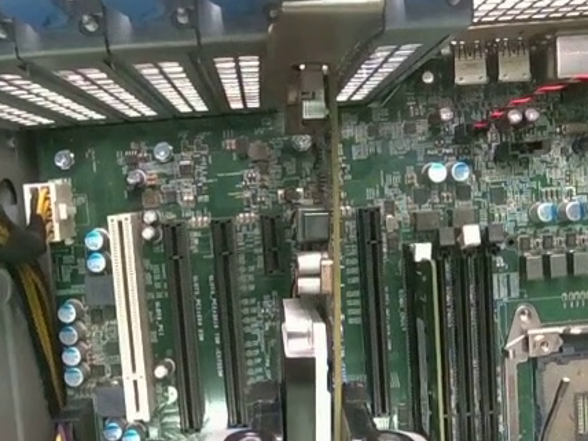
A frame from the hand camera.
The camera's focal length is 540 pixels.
camera proximity pixel <555, 250> vs the gpu located at <305, 364> - The gpu located at <305, 364>
pixel <11, 390> depth (from camera) - 20cm
Euclidean pixel <250, 249>–the gpu located at <305, 364> - 11cm
distant one of pixel <511, 246>, pixel <14, 257> - Pixel <511, 246>
pixel <128, 327> depth (from camera) - 22cm
lens-to-pixel <385, 225> distance - 24cm
pixel <250, 249> observed depth - 23cm
